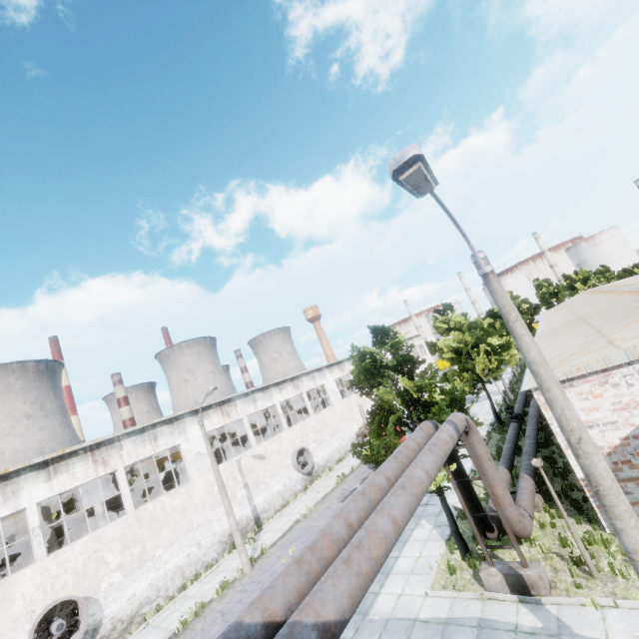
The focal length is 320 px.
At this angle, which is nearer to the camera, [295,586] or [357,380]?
[295,586]

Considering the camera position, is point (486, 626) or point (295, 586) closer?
point (295, 586)

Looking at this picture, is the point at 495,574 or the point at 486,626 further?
the point at 495,574

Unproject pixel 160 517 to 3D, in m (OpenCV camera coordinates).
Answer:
(-9.83, 12.23, 19.72)

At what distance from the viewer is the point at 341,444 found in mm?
34719

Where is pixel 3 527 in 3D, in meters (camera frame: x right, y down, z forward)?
(-67.44, 44.43, 68.19)

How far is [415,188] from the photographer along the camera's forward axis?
4.63 metres

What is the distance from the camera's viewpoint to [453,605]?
33.1 ft

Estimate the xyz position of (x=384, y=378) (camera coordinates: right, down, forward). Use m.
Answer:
(2.85, 2.59, 13.91)

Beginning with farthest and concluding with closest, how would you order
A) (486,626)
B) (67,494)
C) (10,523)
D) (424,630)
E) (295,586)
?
(67,494) → (10,523) → (424,630) → (486,626) → (295,586)

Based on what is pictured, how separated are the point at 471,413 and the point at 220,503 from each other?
23.4 metres

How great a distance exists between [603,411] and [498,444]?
10808 millimetres

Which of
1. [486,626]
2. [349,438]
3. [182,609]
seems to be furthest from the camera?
[349,438]

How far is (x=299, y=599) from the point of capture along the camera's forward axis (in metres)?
4.83

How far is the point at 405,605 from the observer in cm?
1088

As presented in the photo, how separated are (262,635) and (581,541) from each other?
9826mm

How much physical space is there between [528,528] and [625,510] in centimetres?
683

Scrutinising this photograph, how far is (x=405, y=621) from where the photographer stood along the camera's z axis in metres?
10.2

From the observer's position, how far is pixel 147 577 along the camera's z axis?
59.3 ft

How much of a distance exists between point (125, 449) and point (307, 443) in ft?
52.9

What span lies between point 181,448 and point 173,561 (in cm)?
644

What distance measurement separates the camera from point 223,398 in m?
26.0

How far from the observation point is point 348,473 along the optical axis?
28047 millimetres
